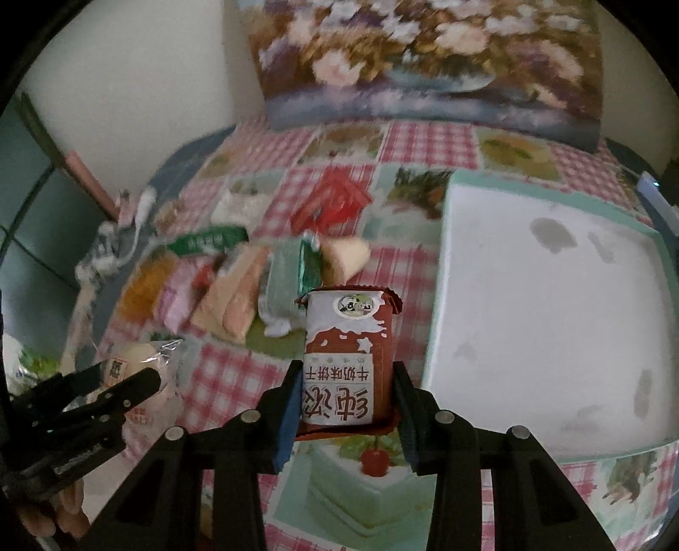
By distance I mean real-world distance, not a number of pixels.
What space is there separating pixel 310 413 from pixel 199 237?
0.218 m

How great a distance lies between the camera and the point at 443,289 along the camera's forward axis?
0.189 m

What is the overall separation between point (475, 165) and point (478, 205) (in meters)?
0.080

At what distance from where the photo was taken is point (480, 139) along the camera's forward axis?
274 mm

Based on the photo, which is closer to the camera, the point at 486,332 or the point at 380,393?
the point at 380,393

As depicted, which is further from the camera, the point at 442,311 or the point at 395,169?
the point at 395,169

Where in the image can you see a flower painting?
[424,63]

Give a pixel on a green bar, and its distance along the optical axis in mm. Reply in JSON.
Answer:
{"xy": [208, 242], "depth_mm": 235}

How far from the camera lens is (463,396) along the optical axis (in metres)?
0.155

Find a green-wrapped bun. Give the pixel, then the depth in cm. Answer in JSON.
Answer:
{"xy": [293, 276], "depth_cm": 18.1}

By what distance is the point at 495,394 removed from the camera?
0.487ft

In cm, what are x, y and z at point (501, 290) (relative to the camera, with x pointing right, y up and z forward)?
(12.5, 0.6, 17.9)

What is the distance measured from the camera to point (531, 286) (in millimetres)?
173

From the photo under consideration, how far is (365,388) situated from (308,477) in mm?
110

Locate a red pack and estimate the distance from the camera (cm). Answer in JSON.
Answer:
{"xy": [335, 199], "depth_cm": 20.1}

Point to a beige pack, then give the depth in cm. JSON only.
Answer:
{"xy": [238, 292], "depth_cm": 20.7}

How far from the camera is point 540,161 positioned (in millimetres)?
234

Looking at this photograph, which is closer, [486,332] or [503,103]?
[486,332]

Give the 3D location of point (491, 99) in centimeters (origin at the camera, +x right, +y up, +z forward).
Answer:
(21.9, 29.5, 25.4)

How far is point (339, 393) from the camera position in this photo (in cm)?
10.0

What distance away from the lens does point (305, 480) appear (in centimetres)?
15.1

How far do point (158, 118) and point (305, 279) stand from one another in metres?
0.847
